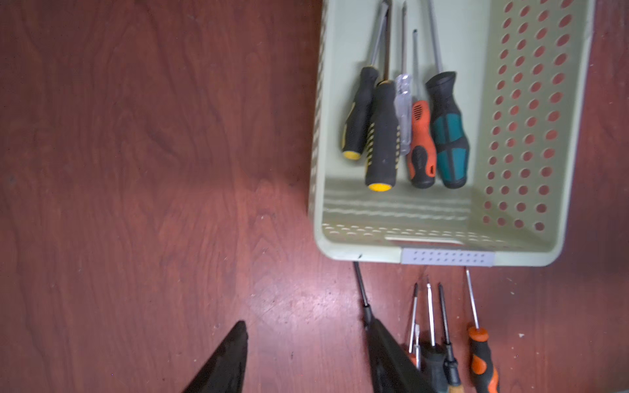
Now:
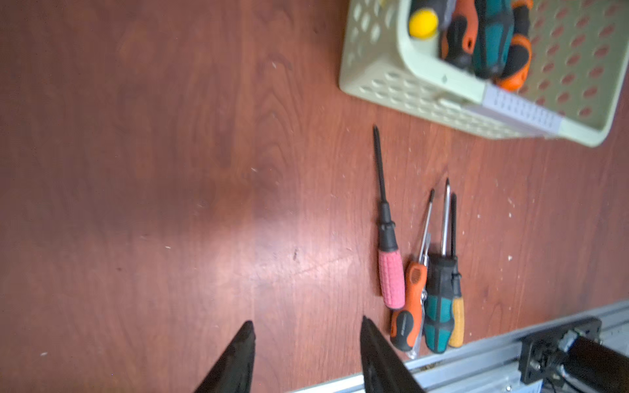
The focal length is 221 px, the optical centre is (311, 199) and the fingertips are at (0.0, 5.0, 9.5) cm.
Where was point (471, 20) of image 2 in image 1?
[430, 152]
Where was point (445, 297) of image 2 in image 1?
[439, 388]
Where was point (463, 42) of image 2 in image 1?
[426, 169]
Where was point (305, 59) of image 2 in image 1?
[285, 207]
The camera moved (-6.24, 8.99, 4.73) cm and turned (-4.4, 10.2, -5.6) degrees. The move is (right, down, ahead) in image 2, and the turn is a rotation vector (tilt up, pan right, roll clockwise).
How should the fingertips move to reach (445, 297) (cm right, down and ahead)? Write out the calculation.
In image 1: (439, 388)
Lens distortion: small
Corrected for the turn = (439, 388) rotated by (4.4, -10.2, 5.6) degrees = (370, 357)
Shift in x = 370 − 445 = -75 px
Pixels from centre = 370 − 311 = 59 px
Depth = (focal length × move right − pixels from centre × move ahead) / shift = (221 × (-6.24) − 59 × 4.73) / (-75) = (-1379.04 − 279.07) / (-75) = -1658.11 / (-75) = 22.1 cm
Right of the camera ≈ 13.5 cm
Down from the camera ≈ 9.2 cm
From the fingertips = (right, down, depth) − fingertips = (13.5, 9.2, 22.1) − (0.0, 5.0, 9.5) = (13.5, 4.2, 12.6) cm
Would the fingertips close on that exact spot? no
